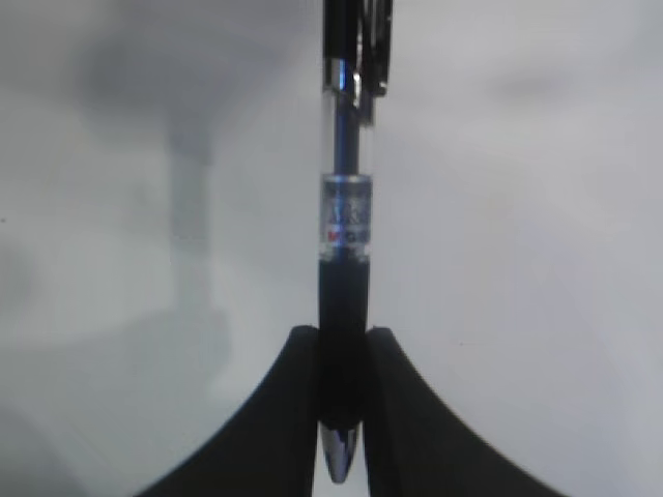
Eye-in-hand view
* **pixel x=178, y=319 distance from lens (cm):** 20.0
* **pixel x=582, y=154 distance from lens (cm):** 21.7
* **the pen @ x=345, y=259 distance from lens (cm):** 10.4
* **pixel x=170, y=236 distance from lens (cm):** 19.7
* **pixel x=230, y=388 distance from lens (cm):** 20.5
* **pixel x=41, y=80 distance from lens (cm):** 18.6
